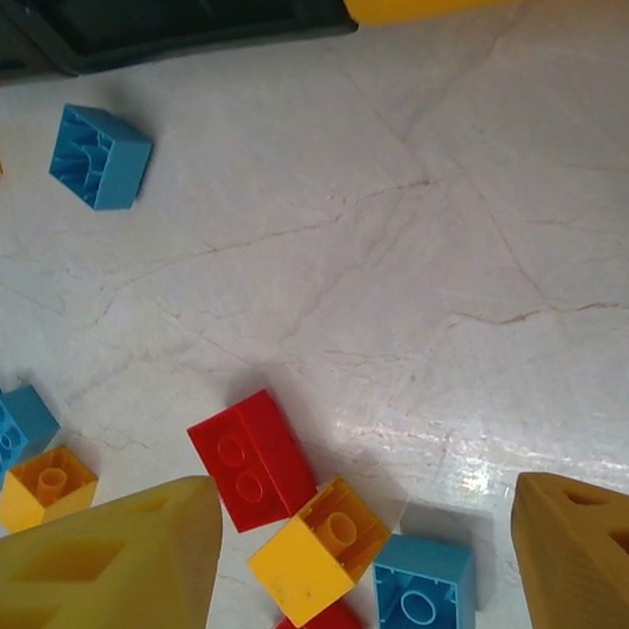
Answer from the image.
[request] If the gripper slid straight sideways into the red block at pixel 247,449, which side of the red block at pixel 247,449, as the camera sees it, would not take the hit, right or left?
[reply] left
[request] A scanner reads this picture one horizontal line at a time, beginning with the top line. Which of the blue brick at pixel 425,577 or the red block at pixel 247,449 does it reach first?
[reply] the red block
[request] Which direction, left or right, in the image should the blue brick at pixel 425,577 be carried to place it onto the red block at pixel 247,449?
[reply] left
